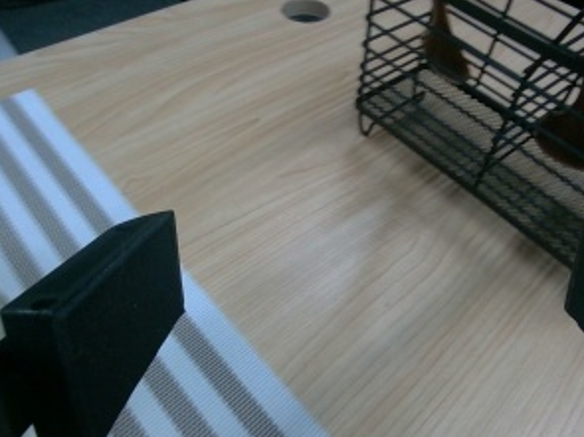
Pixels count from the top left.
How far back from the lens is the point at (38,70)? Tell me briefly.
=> The point at (38,70) lies at roughly 37 cm from the camera.
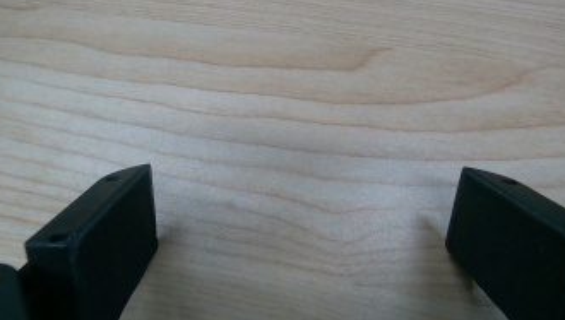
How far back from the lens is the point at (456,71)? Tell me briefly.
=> The point at (456,71) lies at roughly 14 cm from the camera.
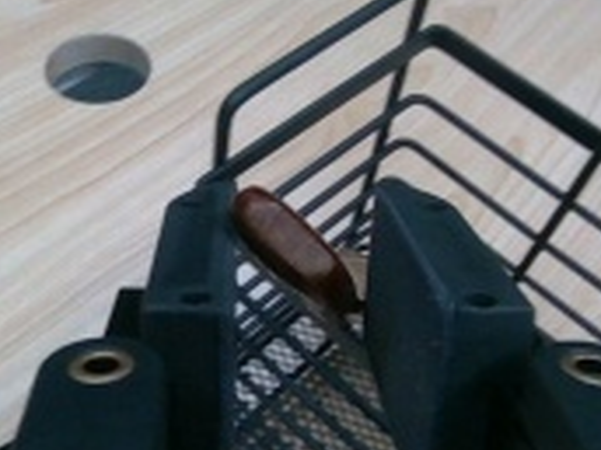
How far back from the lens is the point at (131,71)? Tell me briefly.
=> The point at (131,71) lies at roughly 35 cm from the camera.
